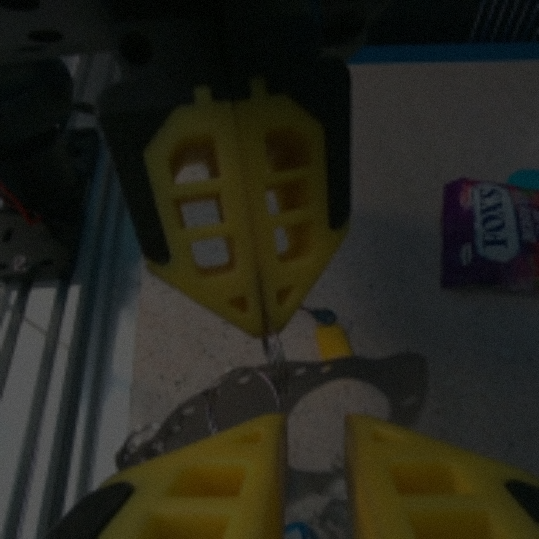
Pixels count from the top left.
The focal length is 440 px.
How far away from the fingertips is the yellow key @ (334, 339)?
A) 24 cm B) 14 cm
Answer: A)
